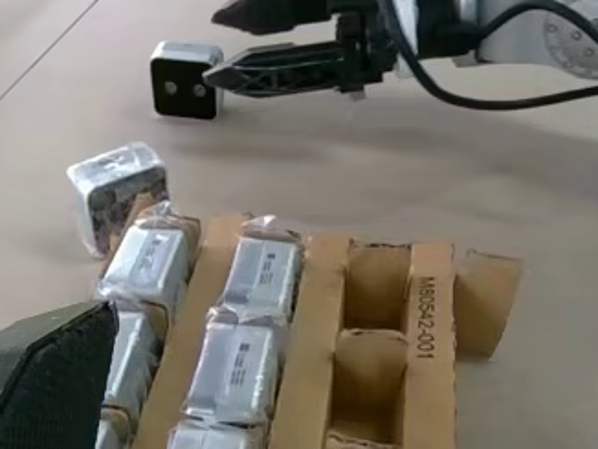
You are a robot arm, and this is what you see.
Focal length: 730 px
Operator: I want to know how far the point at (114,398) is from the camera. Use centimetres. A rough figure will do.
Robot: 22 centimetres
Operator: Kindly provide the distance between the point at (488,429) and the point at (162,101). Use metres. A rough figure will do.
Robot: 0.26 metres
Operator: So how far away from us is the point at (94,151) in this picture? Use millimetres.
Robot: 395 millimetres
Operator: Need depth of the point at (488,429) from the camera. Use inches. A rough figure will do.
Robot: 11 inches
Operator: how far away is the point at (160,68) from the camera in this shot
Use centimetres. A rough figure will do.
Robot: 40 centimetres
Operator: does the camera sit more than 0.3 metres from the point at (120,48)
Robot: yes
